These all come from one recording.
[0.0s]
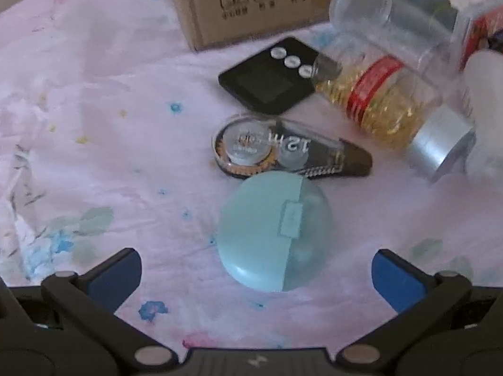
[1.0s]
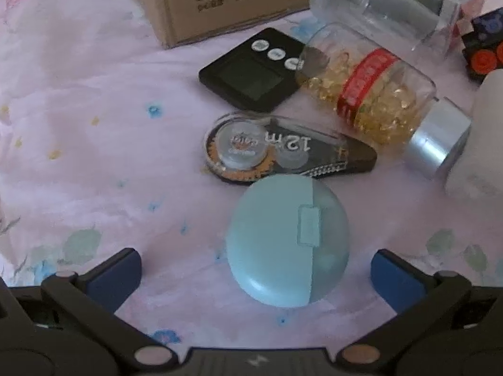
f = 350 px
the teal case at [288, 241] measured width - 5.0 cm
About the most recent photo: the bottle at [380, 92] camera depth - 16.0 cm
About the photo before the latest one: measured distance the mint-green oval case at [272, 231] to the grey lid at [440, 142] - 8.9 cm
